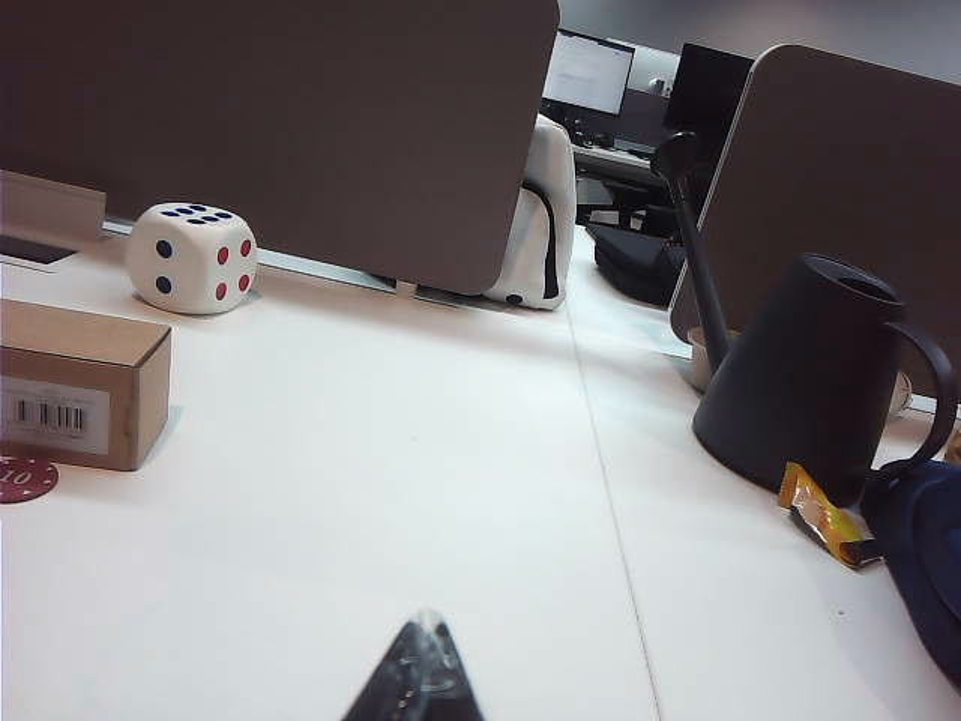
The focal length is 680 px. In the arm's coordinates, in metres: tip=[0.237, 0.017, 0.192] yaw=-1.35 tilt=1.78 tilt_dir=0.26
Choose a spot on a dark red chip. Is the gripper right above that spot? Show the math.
Dark red chip: pixel (23, 481)
Where the gripper would land: below the image
Gap right in the image ~ -0.213 m
Gap up in the image ~ 0.238 m
Image right, in the arm's axes = (cos(yaw), sin(yaw)) = (cos(-1.35), sin(-1.35)) = (0.219, -0.976)
Image up, in the arm's axes = (-sin(yaw), cos(yaw)) = (0.976, 0.219)
Move = gap right * image right + gap up * image up = -0.213 * (0.219, -0.976) + 0.238 * (0.976, 0.219) = (0.186, 0.260) m
Goal = tip + move = (0.237, 0.017) + (0.186, 0.260) = (0.423, 0.277) m
Distance to move = sqrt(0.186**2 + 0.260**2) = 0.320 m
Lined up (within 0.02 m)? 0.320 >= 0.02, so no
